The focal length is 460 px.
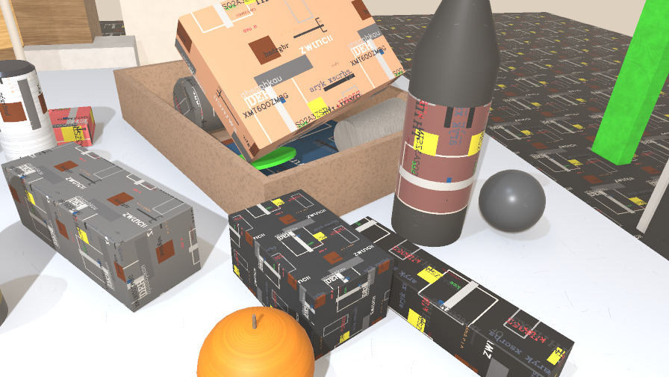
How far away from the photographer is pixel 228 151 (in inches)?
18.50

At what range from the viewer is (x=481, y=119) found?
409 millimetres

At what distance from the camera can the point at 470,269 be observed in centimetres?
44.5

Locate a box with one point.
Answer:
(105, 221)

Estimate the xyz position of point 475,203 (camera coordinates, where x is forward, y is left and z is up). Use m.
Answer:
(0.547, -0.167, -0.018)

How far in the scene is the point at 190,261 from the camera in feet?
1.35

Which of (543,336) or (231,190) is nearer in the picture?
(543,336)

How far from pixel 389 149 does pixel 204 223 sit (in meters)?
0.22

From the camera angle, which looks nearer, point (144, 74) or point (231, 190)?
point (231, 190)

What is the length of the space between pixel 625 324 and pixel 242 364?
1.069 feet

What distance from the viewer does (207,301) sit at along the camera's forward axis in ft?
1.29

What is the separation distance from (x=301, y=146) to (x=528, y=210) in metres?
0.30

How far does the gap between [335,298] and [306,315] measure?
0.03m

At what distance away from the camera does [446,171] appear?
427 millimetres

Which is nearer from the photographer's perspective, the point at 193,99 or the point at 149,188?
the point at 149,188

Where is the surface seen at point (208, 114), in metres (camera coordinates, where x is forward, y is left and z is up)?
(0.629, 0.171, 0.101)

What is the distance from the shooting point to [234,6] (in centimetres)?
50.7

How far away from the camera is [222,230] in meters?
0.48

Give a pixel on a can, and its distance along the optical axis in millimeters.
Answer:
(23, 111), 491 millimeters
